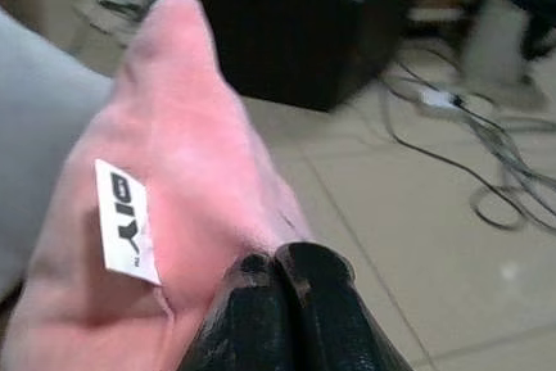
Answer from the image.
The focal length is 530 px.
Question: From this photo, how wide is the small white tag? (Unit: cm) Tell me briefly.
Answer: About 1.2 centimeters across.

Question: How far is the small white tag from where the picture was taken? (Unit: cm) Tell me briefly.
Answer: Roughly 12.6 centimeters from the viewpoint.

